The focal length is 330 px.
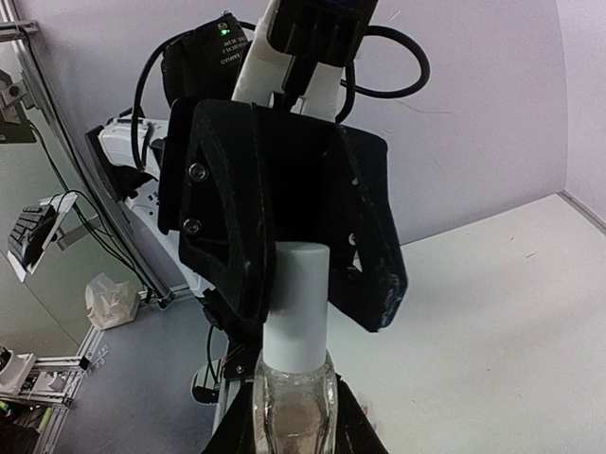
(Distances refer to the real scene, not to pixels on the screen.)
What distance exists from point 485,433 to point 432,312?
233 millimetres

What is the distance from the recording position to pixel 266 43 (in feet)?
0.417

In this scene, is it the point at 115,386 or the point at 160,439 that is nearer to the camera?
the point at 160,439

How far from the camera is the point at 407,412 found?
1.256 feet

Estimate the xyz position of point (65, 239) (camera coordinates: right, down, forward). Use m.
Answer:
(-0.556, 0.028, 0.654)

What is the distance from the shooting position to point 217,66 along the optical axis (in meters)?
0.180

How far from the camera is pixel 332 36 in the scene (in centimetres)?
11.5

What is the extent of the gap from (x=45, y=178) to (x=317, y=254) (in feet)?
2.830

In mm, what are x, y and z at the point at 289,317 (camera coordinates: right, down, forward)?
(-2, 22, 77)

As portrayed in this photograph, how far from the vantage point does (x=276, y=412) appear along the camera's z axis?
2.83 inches

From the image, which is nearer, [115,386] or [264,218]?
[264,218]

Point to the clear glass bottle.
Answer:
(294, 406)

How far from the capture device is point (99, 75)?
20.24 inches

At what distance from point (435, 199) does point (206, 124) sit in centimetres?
66.0

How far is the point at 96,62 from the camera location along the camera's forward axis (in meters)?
0.500

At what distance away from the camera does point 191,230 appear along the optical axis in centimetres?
12.3

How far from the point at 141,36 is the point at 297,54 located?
538 mm

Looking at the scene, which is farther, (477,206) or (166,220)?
(477,206)
